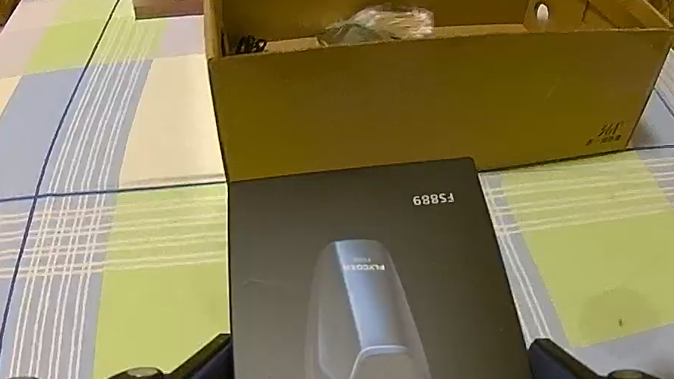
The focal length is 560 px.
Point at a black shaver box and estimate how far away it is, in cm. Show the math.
Position in the image: (382, 373)
Edge pixels: (234, 351), (520, 329)
Size in the image = √((520 - 234)² + (351 - 329)²) = 287 px
True size ≈ 7.5 cm
Distance = focal length · true size / size in the image = 560 · 7.5 / 287 = 14.6 cm
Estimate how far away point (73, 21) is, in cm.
53.6
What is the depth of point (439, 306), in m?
0.145
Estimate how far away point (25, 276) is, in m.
0.329
